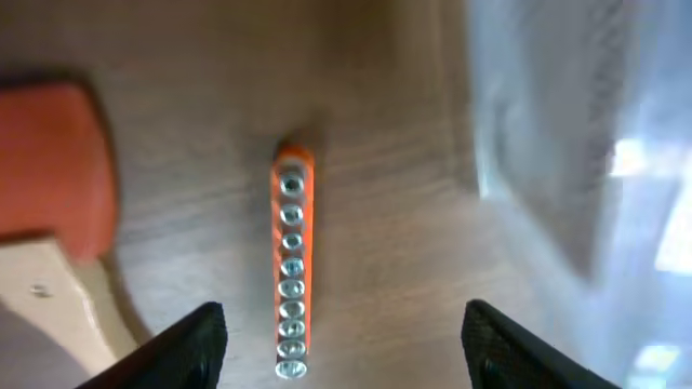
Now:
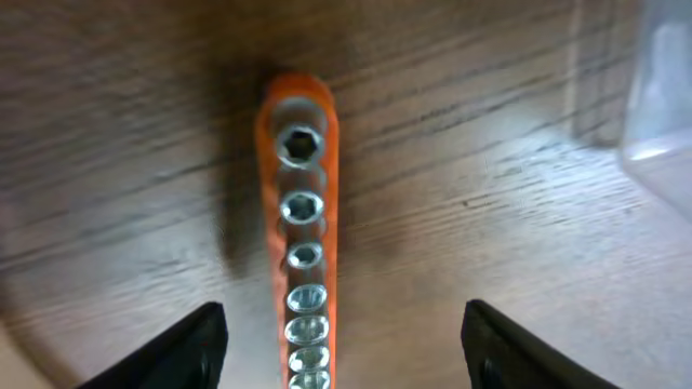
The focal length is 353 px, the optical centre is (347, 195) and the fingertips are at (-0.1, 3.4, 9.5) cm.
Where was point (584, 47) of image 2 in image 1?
[454, 136]
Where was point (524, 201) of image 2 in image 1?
[430, 222]
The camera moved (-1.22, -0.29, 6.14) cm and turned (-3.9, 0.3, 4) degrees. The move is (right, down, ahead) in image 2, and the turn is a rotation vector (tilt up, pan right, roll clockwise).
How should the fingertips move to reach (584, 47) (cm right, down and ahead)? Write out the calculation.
Same point in image 1: (454, 136)
Lens distortion: small
Corrected for the turn = (454, 136) rotated by (3.9, -0.3, -4) degrees = (448, 104)
Shift in x = 448 - 584 = -136 px
Pixels from centre = 448 - 347 = 101 px
Depth = (focal length * move right - pixels from centre * move ahead) / shift = (353 * (-1.22) - 101 * 6.14) / (-136) = (-430.66 - 620.14) / (-136) = -1050.8 / (-136) = 7.7 cm
Right of the camera = (x - centre x) * depth / focal length = (584 - 347) * 7.7 / 353 = 5.2 cm
Down from the camera = (y - centre y) * depth / focal length = (47 - 195) * 7.7 / 353 = -3.2 cm
Offset = (right, down, depth) - fingertips = (5.2, -3.2, 7.7) - (-0.1, 3.4, 9.5) = (5.3, -6.6, -1.8) cm
If I closed now, would that point be between the fingertips? no
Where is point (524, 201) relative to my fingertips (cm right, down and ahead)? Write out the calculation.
Same point in image 1: (430, 222)
Lens distortion: small
Corrected for the turn = (430, 222) rotated by (3.9, -0.3, -4) degrees = (429, 192)
Shift in x = 429 - 524 = -95 px
Pixels from centre = 429 - 347 = 82 px
Depth = (focal length * move right - pixels from centre * move ahead) / shift = (353 * (-1.22) - 82 * 6.14) / (-95) = (-430.66 - 503.48) / (-95) = -934.14 / (-95) = 9.8 cm
Right of the camera = (x - centre x) * depth / focal length = (524 - 347) * 9.8 / 353 = 4.9 cm
Down from the camera = (y - centre y) * depth / focal length = (201 - 195) * 9.8 / 353 = 0.2 cm
Offset = (right, down, depth) - fingertips = (4.9, 0.2, 9.8) - (-0.1, 3.4, 9.5) = (5.0, -3.2, 0.3) cm
If I closed now, would that point be between the fingertips? no
